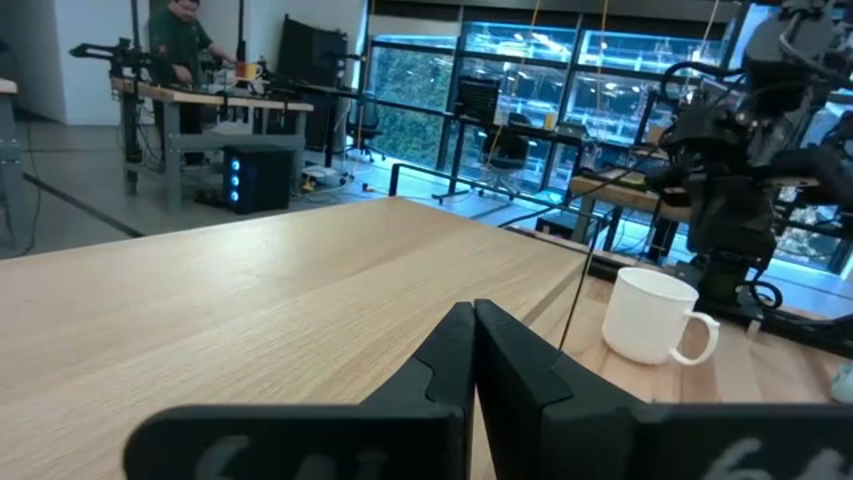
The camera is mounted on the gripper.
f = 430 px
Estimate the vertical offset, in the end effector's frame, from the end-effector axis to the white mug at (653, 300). 163mm down
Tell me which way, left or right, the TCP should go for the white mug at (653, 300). Right
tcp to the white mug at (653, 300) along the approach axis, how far Approximately 325mm
